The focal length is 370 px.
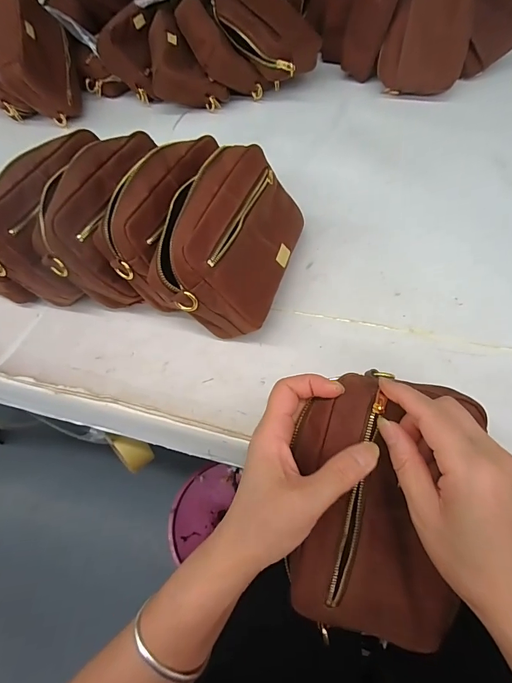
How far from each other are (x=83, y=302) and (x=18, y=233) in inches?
3.98

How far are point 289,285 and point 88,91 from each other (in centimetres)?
66.2

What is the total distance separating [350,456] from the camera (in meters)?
0.235

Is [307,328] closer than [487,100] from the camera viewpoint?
Yes

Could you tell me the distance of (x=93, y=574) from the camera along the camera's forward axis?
1.639 metres

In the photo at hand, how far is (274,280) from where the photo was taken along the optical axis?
398mm

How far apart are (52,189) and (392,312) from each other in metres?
0.383

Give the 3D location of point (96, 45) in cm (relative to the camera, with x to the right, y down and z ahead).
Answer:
(-30.3, -56.3, 73.5)

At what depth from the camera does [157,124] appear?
28.23 inches

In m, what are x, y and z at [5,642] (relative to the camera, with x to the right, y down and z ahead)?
(-0.945, 1.138, 1.449)

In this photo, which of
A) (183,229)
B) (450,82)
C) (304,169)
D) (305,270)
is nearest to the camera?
(183,229)

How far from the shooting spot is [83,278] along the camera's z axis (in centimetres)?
40.6

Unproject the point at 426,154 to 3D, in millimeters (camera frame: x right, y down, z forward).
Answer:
(259, -284, 556)

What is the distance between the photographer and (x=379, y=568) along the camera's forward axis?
256 millimetres

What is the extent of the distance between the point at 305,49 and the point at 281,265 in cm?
50.8

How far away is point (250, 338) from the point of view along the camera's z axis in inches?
16.47

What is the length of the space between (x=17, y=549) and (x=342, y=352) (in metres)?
1.649

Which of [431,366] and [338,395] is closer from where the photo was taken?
[338,395]

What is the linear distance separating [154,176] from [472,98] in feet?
1.969

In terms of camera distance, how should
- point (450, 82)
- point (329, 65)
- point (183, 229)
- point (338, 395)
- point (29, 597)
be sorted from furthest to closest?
point (29, 597) → point (329, 65) → point (450, 82) → point (183, 229) → point (338, 395)

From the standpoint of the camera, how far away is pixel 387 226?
0.484 meters

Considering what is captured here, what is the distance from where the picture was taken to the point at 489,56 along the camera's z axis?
2.170ft

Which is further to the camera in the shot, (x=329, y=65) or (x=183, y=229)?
(x=329, y=65)
